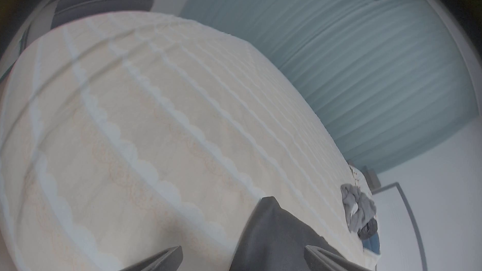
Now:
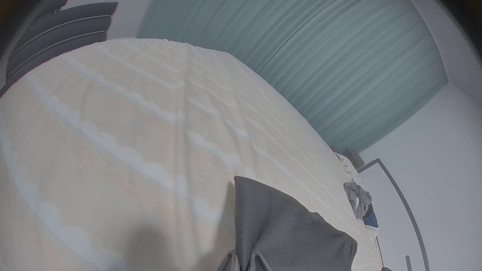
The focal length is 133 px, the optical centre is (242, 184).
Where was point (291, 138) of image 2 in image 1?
[255, 88]
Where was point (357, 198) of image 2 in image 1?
[356, 204]
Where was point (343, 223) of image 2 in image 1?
[308, 207]
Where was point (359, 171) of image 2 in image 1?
[373, 192]
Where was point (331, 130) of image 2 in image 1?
[350, 141]
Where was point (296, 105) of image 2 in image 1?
[315, 106]
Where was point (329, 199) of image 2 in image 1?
[283, 157]
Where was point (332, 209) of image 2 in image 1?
[283, 170]
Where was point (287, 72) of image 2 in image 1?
[309, 70]
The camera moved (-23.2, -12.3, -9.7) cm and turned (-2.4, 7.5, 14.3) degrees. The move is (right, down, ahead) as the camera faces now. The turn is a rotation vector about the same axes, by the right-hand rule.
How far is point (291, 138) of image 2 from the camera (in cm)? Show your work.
Same point in image 1: (255, 88)
Lens distortion: too large to triangulate
Depth by eye ≈ 40.1 cm
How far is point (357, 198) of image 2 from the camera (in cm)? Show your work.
Same point in image 1: (356, 204)
Lens distortion: too large to triangulate
Depth by eye ≈ 59.3 cm
